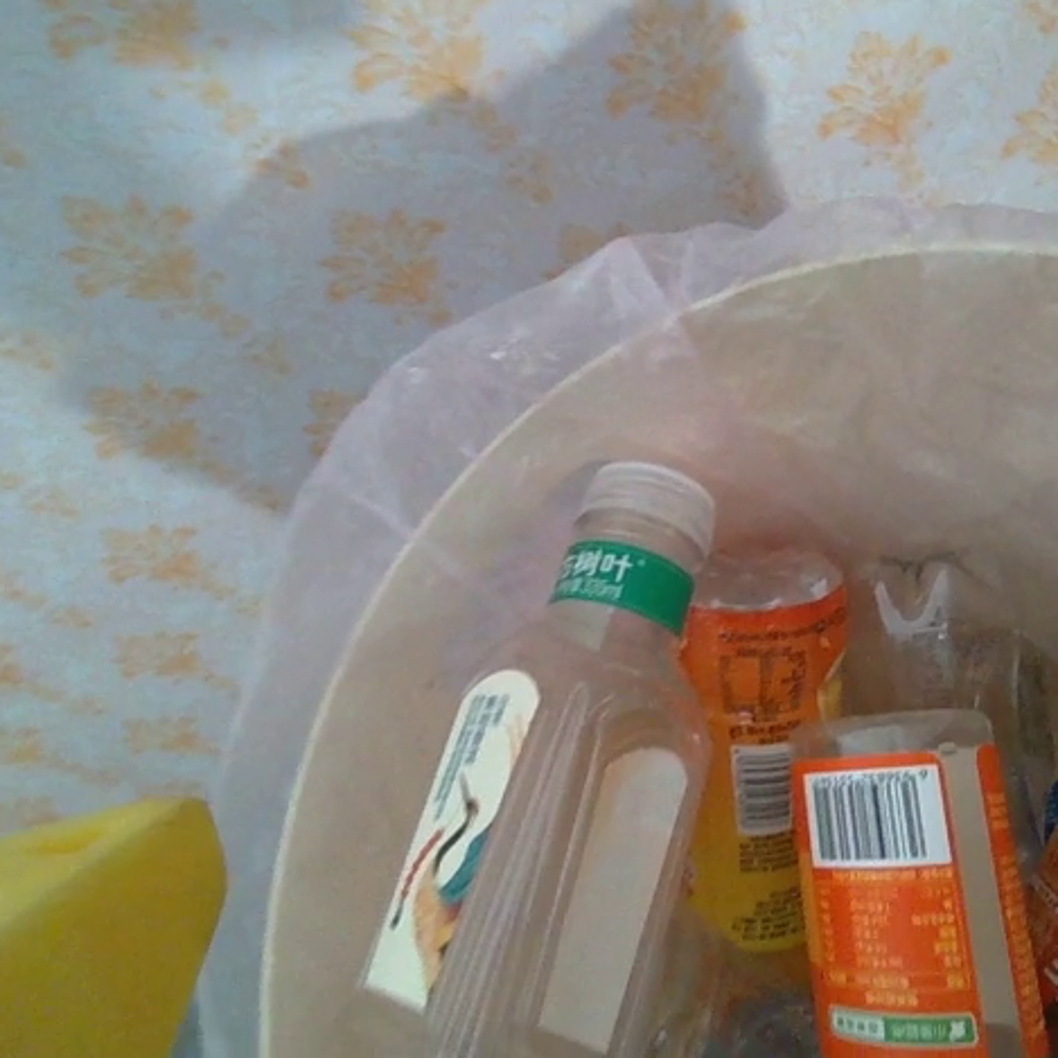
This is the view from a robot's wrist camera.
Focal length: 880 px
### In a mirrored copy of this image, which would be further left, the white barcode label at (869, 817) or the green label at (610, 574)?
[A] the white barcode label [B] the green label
[A]

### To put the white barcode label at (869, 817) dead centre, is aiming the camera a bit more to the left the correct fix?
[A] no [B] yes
[A]

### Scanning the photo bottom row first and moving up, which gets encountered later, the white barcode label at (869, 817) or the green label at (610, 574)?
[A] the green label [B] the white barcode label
[A]

